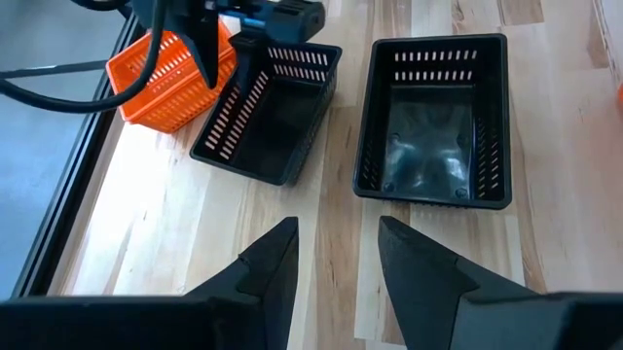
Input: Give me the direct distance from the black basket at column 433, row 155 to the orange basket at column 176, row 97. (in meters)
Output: 0.293 meters.
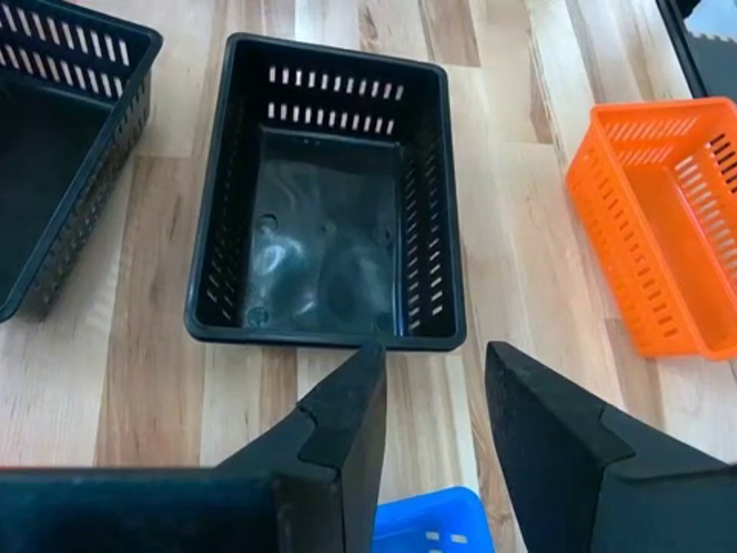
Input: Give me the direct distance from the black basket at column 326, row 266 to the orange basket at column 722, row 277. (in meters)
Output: 0.264 meters.
